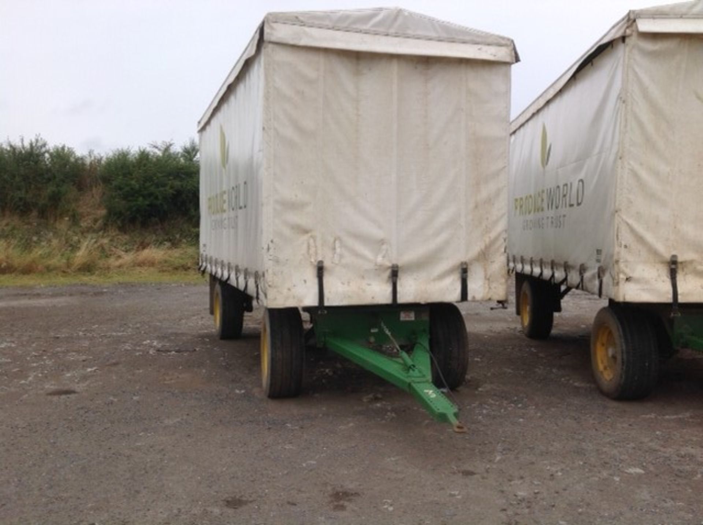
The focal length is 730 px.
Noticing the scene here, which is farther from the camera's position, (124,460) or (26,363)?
(26,363)

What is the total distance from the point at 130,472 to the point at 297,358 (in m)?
2.18

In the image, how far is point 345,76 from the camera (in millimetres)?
6473

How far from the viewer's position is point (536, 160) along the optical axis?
33.3ft

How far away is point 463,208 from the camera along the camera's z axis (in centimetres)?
674

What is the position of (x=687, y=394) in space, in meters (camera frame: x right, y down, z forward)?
(3.35, 1.32, 7.33)

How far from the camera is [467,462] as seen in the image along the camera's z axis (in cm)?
531

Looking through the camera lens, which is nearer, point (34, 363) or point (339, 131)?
point (339, 131)

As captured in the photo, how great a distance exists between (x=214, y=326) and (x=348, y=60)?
7.08 meters

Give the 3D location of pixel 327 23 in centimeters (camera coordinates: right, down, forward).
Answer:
(-20, -207, 635)

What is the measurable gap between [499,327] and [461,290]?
605 cm

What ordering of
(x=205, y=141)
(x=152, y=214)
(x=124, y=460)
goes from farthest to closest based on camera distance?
1. (x=152, y=214)
2. (x=205, y=141)
3. (x=124, y=460)

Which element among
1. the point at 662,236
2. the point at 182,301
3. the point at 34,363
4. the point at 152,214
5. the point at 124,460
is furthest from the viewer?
the point at 152,214

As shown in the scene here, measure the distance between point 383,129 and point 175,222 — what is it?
23.8m

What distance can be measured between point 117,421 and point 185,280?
15.8 meters

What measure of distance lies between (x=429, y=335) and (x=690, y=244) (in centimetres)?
253

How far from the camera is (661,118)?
6371 millimetres

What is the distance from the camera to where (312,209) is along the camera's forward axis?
645 centimetres

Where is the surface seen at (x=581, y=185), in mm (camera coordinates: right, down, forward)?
(2456, -820, 7840)

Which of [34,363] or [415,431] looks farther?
[34,363]

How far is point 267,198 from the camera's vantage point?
20.7 ft

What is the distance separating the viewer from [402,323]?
23.0 ft

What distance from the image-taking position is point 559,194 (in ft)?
29.0
